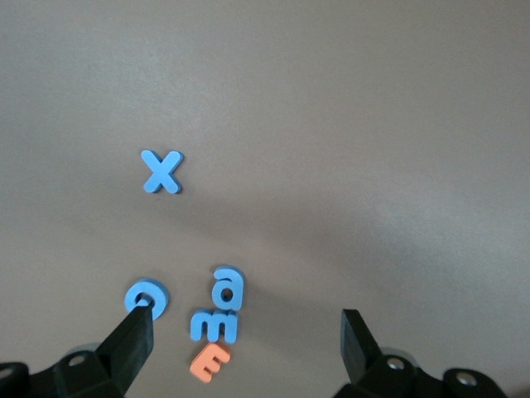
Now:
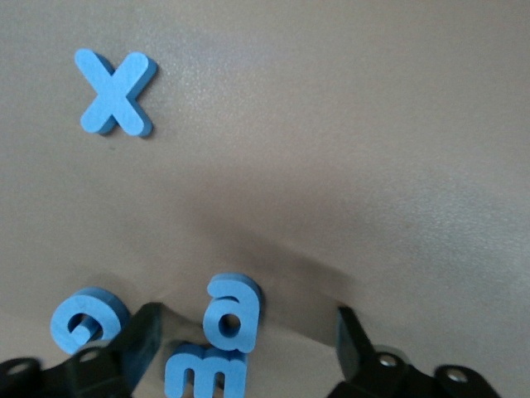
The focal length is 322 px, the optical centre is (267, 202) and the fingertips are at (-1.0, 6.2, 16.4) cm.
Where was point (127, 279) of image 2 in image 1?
[167, 271]
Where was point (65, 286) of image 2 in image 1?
[132, 277]
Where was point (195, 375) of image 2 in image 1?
[208, 325]
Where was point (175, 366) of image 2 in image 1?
[196, 320]
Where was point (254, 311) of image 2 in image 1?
[240, 286]
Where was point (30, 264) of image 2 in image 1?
[111, 266]
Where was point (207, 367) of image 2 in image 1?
[214, 320]
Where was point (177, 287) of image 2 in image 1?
[197, 275]
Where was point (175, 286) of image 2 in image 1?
[196, 274]
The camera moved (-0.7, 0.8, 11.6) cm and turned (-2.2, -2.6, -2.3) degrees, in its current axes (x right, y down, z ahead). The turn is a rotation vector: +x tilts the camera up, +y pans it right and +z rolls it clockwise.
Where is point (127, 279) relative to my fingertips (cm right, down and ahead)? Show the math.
Same point in image 1: (167, 271)
Lens distortion: small
Corrected for the turn = (167, 271) rotated by (2.2, 2.6, 2.3) degrees = (181, 254)
Disparity in x = 181 - 127 = 54 px
Pixels from centre = 181 - 267 = -86 px
Depth = (focal length * move right - pixels from centre * move ahead) / disparity = (322 * (-0.7) - (-86) * 11.6) / 54 = (-225.4 - (-997.6)) / 54 = 772.2 / 54 = 14.3 cm
Right of the camera = (x - centre x) * depth / focal length = (127 - 267) * 14.3 / 322 = -6.2 cm
Down from the camera = (y - centre y) * depth / focal length = (279 - 202) * 14.3 / 322 = 3.4 cm
From the fingertips = (right, down, depth) - fingertips = (-6.2, 3.4, 14.3) - (-1.0, 6.2, 16.4) = (-5.2, -2.8, -2.1) cm
Would the fingertips close on that exact spot? no
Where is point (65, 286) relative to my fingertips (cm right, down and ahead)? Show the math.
Same point in image 1: (132, 277)
Lens distortion: small
Corrected for the turn = (132, 277) rotated by (2.2, 2.6, 2.3) degrees = (147, 258)
Disparity in x = 147 - 65 = 82 px
Pixels from centre = 147 - 267 = -120 px
Depth = (focal length * move right - pixels from centre * move ahead) / disparity = (322 * (-0.7) - (-120) * 11.6) / 82 = (-225.4 - (-1392)) / 82 = 1166.6 / 82 = 14.2 cm
Right of the camera ~ -9.1 cm
Down from the camera ~ 3.7 cm
From the fingertips = (right, down, depth) - fingertips = (-9.1, 3.7, 14.2) - (-1.0, 6.2, 16.4) = (-8.1, -2.5, -2.2) cm
Would the fingertips close on that exact spot? no
